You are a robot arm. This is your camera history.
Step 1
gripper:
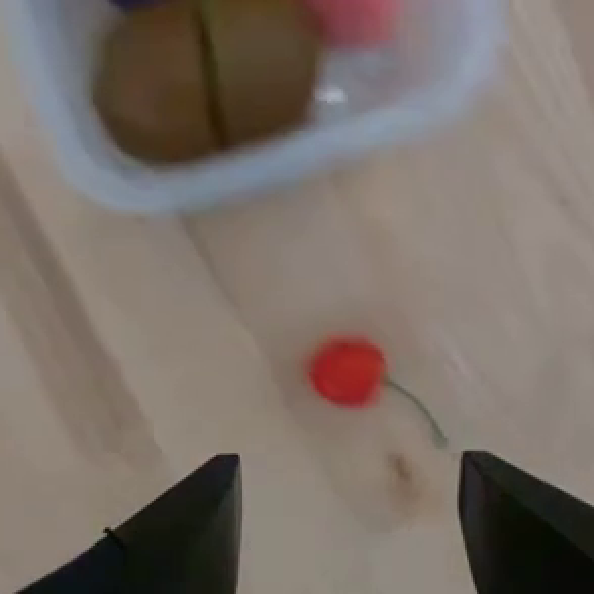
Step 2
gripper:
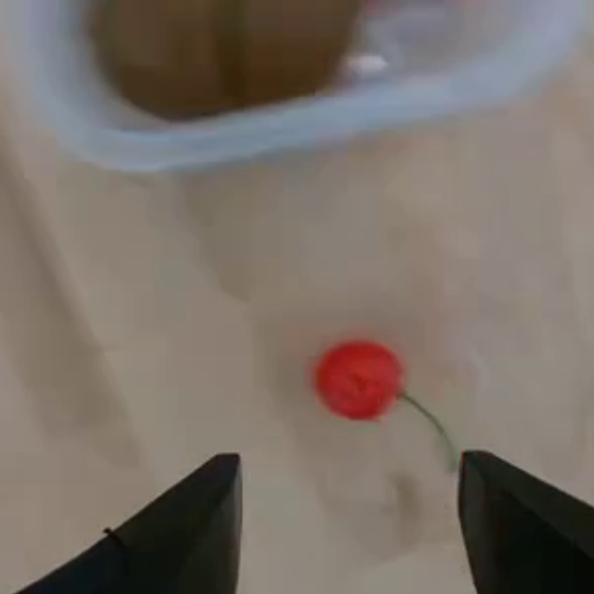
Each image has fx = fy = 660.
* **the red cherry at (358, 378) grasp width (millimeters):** 27
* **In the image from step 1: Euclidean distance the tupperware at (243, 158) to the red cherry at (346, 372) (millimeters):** 81
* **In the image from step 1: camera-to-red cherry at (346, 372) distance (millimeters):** 220
